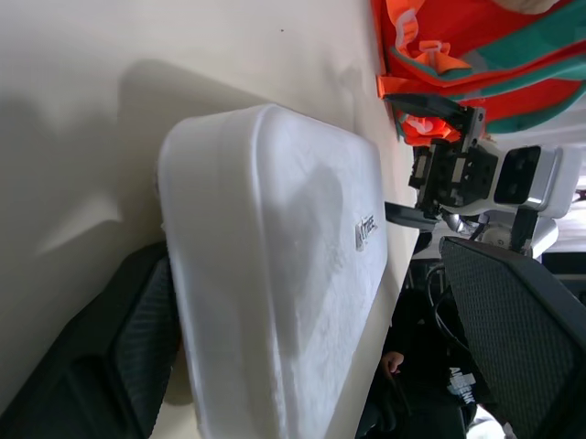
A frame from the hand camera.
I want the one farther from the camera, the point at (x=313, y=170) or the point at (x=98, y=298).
point at (x=313, y=170)
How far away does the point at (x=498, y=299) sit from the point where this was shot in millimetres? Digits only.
73
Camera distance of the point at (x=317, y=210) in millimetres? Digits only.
93
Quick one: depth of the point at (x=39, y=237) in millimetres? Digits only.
65
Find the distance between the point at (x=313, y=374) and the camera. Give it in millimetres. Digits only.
82
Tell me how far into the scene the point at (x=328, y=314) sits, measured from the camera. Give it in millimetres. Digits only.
97
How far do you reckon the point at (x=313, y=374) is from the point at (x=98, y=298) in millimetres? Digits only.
48
